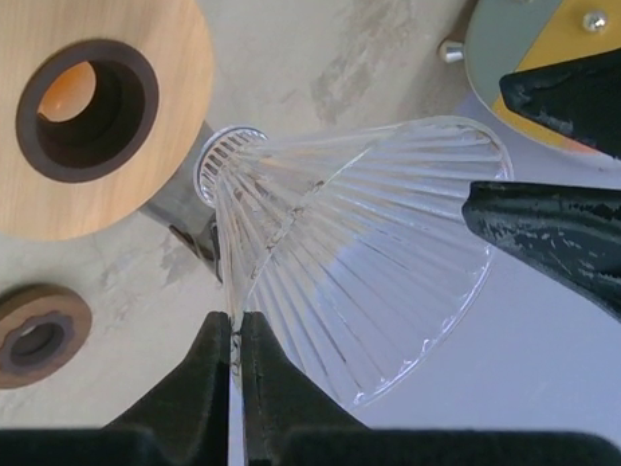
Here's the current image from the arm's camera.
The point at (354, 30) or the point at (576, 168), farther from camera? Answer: The point at (576, 168) is more distant.
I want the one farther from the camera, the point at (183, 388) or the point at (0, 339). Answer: Probably the point at (0, 339).
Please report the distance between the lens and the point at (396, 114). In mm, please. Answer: Approximately 709 millimeters.
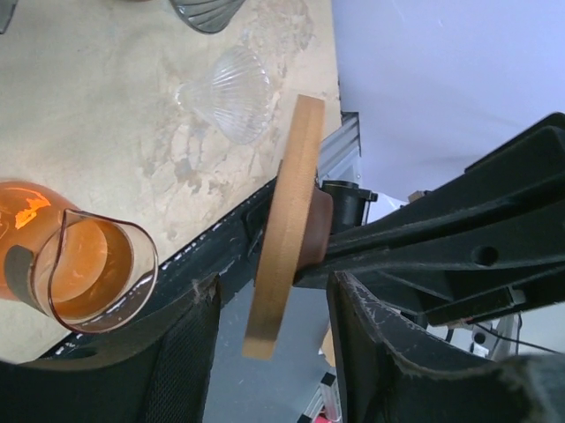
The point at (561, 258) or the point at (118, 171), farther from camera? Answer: The point at (118, 171) is more distant.
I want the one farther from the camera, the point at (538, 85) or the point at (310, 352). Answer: Probably the point at (310, 352).
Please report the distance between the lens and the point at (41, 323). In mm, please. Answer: Approximately 336 millimeters.
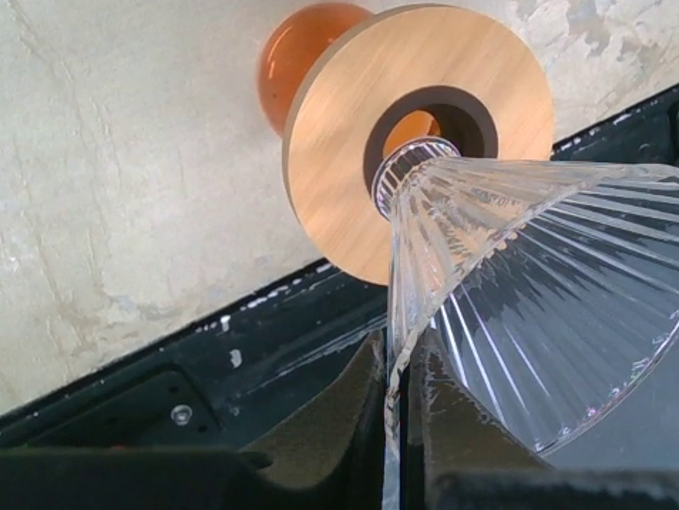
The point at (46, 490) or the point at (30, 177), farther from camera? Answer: The point at (30, 177) is more distant.
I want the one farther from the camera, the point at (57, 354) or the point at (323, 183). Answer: Probably the point at (57, 354).
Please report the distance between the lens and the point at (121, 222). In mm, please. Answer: Approximately 373 millimeters.
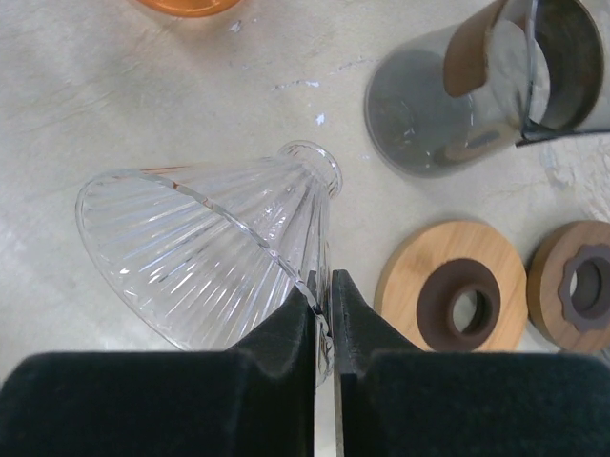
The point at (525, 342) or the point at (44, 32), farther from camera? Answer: The point at (525, 342) is more distant.
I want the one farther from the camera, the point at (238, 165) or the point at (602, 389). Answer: Probably the point at (238, 165).
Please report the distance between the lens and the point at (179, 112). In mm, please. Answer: Approximately 237 millimeters.
